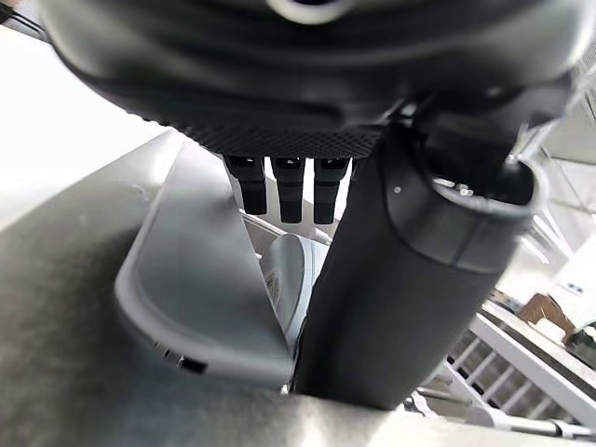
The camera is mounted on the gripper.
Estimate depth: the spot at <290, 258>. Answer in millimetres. around 119 mm
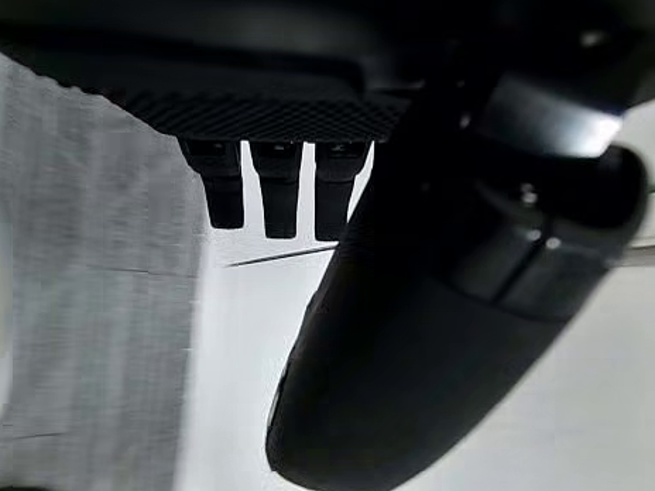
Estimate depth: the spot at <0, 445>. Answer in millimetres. around 467 mm
